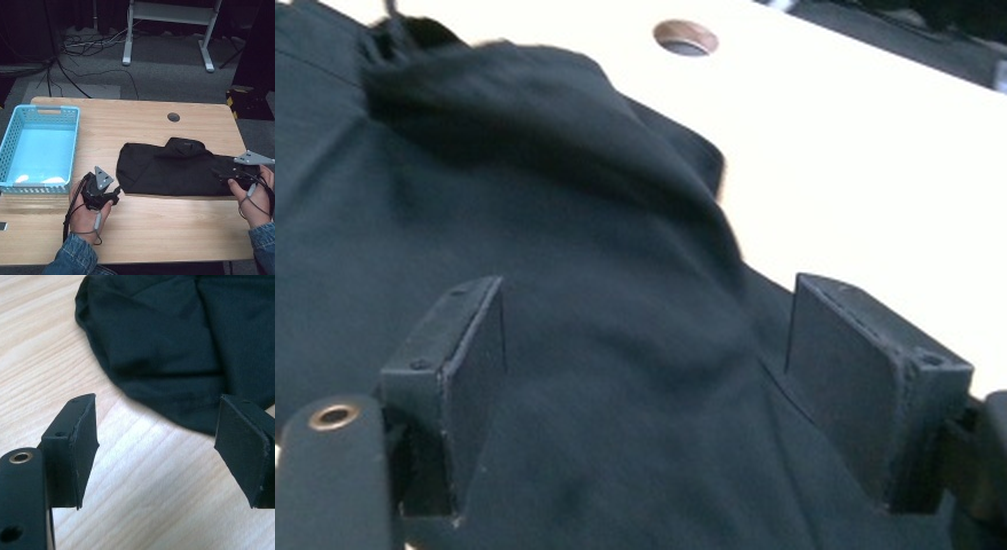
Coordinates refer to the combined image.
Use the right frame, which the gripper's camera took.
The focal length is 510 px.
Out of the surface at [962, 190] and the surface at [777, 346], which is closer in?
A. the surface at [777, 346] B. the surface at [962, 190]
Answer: A
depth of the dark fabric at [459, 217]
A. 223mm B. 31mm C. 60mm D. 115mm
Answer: A
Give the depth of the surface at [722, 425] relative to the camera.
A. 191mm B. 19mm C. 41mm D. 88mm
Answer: A
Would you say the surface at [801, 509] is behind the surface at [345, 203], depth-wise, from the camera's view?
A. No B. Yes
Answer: A
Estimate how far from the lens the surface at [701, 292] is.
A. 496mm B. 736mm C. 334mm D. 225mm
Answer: D
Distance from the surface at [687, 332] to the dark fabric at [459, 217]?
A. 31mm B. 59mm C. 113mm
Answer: C
